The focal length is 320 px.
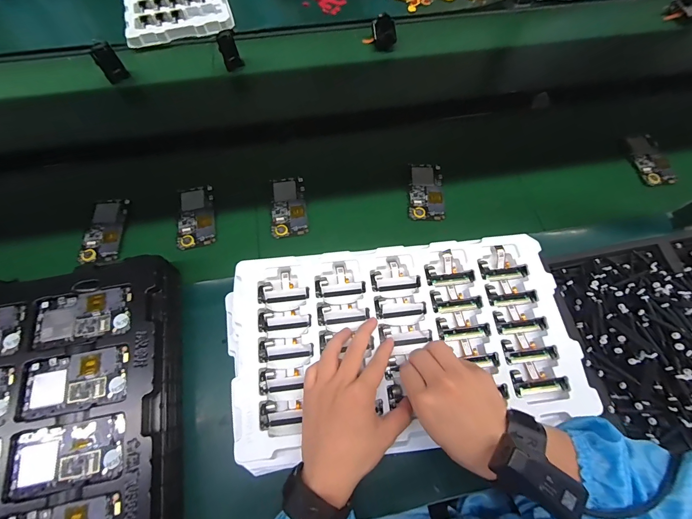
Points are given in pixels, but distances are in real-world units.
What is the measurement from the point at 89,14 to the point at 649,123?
1701 mm

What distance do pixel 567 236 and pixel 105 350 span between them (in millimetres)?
719

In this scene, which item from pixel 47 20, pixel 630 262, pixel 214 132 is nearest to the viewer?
pixel 630 262

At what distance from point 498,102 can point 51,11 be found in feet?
4.377

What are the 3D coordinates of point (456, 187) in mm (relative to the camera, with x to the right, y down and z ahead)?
(207, -136, 608)

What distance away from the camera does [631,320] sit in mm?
435

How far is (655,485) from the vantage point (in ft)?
0.903

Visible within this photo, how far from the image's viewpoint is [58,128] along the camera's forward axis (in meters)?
0.678

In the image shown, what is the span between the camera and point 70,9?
39.97 inches

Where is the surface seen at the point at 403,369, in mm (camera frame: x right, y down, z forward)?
(65, 124, 366)

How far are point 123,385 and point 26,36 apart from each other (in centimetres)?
121.4

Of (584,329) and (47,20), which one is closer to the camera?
(584,329)

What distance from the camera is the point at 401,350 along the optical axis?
425 millimetres

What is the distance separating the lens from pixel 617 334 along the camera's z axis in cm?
43.2

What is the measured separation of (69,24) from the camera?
103.0cm

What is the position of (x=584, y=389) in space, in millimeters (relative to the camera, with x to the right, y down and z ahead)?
(286, 156, 389)

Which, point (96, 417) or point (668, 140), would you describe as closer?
point (96, 417)

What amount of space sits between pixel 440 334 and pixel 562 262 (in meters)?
0.265

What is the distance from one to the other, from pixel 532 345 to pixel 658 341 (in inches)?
6.27

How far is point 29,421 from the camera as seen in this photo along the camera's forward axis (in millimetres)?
392

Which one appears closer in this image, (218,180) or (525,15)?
(218,180)

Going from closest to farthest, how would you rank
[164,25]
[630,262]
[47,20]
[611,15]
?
[630,262], [164,25], [611,15], [47,20]

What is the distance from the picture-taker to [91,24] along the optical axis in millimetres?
1066
